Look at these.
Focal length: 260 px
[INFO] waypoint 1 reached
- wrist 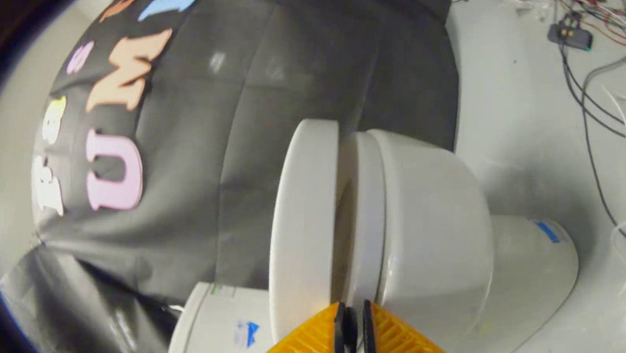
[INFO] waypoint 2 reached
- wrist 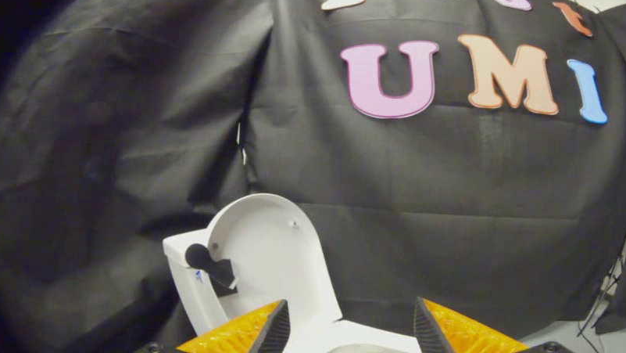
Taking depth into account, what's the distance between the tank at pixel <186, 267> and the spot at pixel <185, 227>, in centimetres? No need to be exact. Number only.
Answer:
30
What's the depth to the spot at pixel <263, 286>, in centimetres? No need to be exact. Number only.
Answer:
51
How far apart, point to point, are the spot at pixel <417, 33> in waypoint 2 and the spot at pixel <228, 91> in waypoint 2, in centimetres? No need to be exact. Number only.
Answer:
66
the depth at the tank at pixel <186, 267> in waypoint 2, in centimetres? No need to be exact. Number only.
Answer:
39
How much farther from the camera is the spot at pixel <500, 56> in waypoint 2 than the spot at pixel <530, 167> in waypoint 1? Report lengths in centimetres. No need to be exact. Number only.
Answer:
18
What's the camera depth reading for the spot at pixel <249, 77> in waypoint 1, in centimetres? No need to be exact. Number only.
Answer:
68
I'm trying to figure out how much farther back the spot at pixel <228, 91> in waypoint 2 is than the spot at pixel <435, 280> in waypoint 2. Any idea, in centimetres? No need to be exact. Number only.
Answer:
13
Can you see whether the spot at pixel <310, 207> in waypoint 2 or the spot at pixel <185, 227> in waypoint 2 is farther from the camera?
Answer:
spot at pixel <310, 207> in waypoint 2
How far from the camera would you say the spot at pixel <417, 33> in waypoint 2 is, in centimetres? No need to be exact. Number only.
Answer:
68
